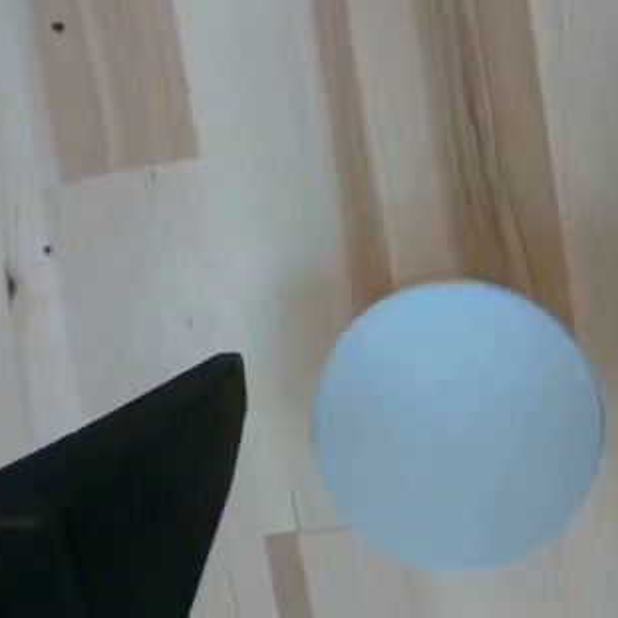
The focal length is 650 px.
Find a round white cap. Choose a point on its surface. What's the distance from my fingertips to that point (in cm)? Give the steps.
Where the fingertips would meet: at (433, 379), depth: about 11.0 cm
Round white cap: at (458, 424), depth: about 9.4 cm
Forward = object depth - fingertip depth = 9.4 - 11.0 = -1.6 cm
Right of the fingertips: about 0.2 cm
Down from the fingertips: about 0.4 cm
Total distance = sqrt(forward^2 + right^2 + down^2) = sqrt((-1.6)^2 + 0.2^2 + 0.4^2) = 1.7 cm
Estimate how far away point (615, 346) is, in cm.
15.7
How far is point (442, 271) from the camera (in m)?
0.160
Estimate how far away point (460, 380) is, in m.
0.094
